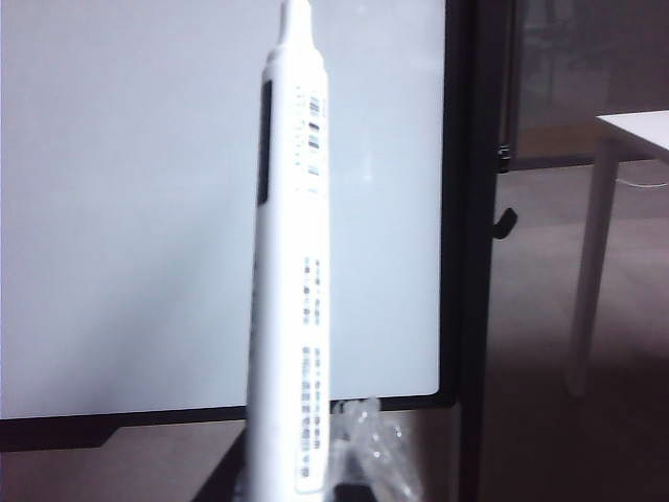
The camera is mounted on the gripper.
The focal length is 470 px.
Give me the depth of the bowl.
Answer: This photo doesn't show any bowl.
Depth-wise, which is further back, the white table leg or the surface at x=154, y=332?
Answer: The white table leg
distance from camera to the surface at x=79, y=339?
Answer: Around 429 millimetres
